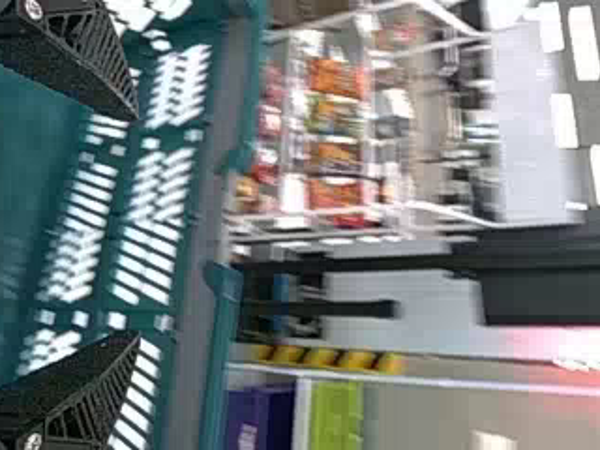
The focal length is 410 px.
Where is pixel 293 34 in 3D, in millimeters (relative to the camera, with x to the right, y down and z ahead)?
(-26, -739, 1571)

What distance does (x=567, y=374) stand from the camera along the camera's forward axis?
160.0 cm

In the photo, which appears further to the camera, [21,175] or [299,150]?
[299,150]

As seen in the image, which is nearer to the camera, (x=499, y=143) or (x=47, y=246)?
(x=47, y=246)

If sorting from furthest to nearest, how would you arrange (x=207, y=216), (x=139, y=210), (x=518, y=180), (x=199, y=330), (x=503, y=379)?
(x=503, y=379) > (x=518, y=180) > (x=139, y=210) > (x=207, y=216) > (x=199, y=330)

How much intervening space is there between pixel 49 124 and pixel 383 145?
1035 mm

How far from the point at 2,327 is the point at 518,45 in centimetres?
151.3

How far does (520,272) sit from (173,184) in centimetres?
105.5

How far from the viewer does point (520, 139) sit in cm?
125.1

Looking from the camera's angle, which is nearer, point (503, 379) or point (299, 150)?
point (299, 150)

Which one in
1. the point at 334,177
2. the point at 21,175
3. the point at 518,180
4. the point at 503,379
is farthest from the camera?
the point at 503,379

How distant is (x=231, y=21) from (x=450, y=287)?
5.834 feet

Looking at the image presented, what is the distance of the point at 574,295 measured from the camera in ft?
3.545

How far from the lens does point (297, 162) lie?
1479 millimetres

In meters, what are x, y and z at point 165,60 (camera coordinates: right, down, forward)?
(-0.140, -0.172, 0.424)

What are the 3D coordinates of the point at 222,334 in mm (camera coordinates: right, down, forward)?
(-57, 81, 300)

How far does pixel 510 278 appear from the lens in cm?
113.2

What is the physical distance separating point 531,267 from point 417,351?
36.96 inches

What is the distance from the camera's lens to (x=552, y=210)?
45.83 inches

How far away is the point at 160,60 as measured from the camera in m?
0.429

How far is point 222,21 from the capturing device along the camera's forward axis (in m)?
0.395

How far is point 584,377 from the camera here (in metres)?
1.575

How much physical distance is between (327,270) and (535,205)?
654 mm
